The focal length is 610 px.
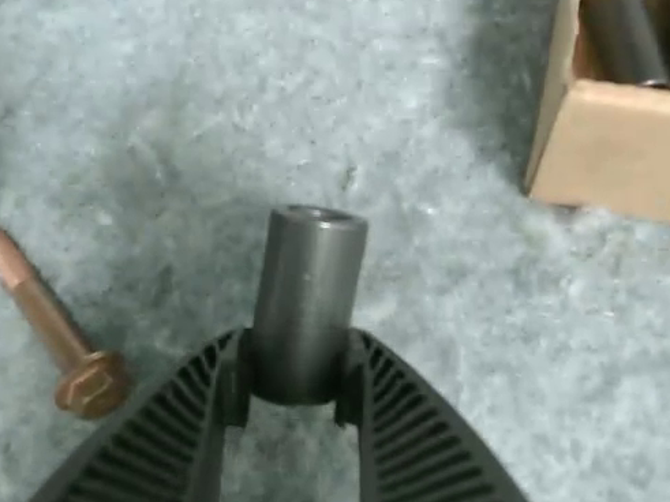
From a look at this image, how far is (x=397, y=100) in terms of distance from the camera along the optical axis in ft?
0.625

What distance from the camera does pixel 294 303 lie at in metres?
0.121

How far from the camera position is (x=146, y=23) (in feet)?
0.722

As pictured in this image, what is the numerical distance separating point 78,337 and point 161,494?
0.342ft

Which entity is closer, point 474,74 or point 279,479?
point 279,479

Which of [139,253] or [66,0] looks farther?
[66,0]

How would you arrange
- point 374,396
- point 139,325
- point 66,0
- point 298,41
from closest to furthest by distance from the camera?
point 374,396, point 139,325, point 298,41, point 66,0

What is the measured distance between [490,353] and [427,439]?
0.217 feet

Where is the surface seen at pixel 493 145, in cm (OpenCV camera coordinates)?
(4.6, -3.1, 18.0)

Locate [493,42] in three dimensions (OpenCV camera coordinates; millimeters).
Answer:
(50, -66, 193)

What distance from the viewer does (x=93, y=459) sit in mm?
86

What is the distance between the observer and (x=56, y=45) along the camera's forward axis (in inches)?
8.81

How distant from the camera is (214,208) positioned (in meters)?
0.187

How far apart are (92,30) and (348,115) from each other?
0.106 meters

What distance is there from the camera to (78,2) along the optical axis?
230 mm

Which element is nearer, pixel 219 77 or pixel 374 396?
pixel 374 396

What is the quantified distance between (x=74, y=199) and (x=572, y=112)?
150mm

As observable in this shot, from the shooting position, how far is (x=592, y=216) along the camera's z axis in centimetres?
16.7

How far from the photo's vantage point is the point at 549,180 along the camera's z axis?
0.159 metres

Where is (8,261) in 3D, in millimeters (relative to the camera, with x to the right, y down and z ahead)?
(-99, 3, 186)

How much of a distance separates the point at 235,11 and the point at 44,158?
0.083m

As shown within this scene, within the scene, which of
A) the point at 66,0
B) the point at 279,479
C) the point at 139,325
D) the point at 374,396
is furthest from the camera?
the point at 66,0

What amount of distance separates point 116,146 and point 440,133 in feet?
0.345
